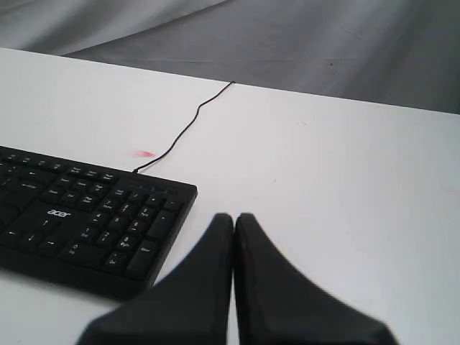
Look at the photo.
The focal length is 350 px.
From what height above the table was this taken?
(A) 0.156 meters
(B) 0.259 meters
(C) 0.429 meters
B

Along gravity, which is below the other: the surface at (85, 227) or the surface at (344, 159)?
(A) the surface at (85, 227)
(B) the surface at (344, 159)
B

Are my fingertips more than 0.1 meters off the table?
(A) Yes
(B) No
A

